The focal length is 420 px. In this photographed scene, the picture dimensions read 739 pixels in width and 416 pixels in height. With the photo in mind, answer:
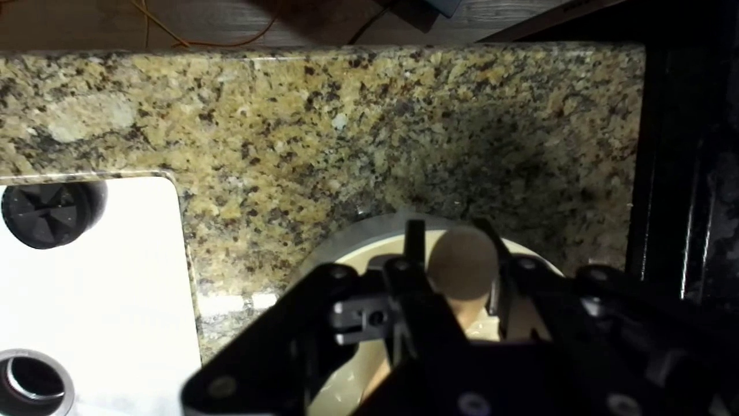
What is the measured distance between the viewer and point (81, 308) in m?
0.498

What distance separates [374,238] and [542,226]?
0.642 feet

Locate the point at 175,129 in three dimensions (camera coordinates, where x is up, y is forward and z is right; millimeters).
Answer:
(61, 321, -149)

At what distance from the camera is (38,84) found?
0.303 m

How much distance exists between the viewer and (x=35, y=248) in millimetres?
477

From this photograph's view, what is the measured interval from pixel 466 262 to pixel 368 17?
42.47 inches

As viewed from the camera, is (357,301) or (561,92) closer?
(357,301)

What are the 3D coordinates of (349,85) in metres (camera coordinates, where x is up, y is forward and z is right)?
(0.096, 0.331, -0.018)

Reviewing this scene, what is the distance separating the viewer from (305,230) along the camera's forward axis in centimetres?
35.2

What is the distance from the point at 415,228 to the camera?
15.9cm

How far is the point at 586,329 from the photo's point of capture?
9.3 centimetres

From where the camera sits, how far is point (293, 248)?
35.4cm

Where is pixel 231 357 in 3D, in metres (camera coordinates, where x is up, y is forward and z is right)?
(-0.031, 0.090, -0.030)

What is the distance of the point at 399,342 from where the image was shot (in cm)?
10.8

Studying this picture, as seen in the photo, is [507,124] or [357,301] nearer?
[357,301]

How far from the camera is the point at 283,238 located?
0.351 meters

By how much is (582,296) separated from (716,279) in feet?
1.060

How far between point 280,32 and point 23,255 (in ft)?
2.617

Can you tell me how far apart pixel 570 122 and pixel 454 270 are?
27.5 cm

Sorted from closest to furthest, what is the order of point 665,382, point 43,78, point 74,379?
point 665,382
point 43,78
point 74,379

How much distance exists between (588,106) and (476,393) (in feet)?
1.159

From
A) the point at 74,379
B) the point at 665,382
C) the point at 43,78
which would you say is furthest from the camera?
the point at 74,379
